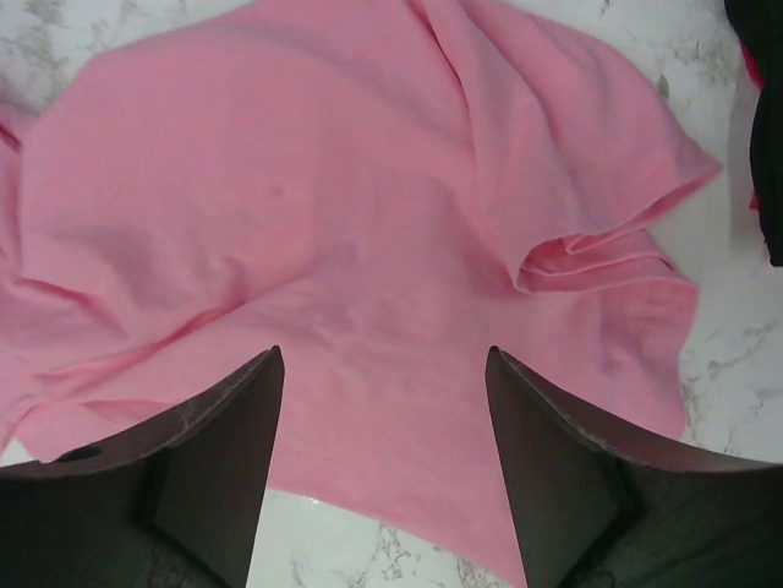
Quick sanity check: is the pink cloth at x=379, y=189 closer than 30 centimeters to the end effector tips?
Yes.

